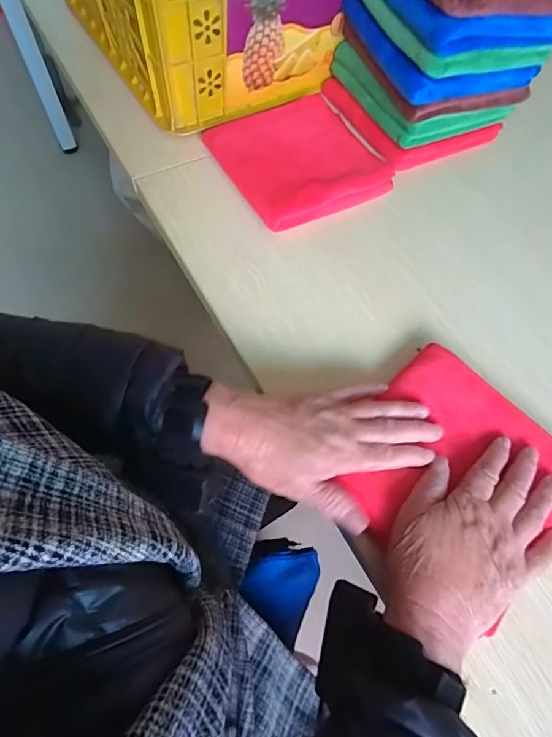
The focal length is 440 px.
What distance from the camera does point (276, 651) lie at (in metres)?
0.431

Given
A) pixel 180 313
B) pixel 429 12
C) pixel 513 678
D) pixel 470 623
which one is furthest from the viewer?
pixel 180 313

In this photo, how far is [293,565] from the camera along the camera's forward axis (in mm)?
572

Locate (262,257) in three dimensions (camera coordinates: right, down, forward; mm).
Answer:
(-14, -121, 477)

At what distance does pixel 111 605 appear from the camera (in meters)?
0.169

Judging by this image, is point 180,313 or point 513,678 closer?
point 513,678

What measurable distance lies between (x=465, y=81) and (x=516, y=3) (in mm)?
75

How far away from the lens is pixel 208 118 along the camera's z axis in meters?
0.571

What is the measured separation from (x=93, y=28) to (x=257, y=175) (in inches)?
16.14

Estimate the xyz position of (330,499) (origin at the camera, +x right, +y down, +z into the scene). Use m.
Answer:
(0.039, 0.093, 0.314)

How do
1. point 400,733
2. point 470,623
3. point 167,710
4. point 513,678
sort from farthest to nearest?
point 513,678
point 470,623
point 400,733
point 167,710

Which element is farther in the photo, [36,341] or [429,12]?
[429,12]

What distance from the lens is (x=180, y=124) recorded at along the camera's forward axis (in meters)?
0.549

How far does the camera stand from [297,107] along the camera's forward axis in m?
0.573

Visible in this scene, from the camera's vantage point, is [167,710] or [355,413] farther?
[355,413]

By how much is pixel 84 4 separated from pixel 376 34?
0.480 m

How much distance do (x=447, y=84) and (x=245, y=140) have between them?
0.759ft

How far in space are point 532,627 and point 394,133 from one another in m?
0.518

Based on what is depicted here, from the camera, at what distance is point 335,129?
55.3 cm

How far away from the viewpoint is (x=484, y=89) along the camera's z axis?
49.5 centimetres

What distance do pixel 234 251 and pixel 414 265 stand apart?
0.701ft

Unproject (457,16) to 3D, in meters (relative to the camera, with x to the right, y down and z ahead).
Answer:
(0.165, -0.319, 0.398)

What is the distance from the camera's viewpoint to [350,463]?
0.325 metres
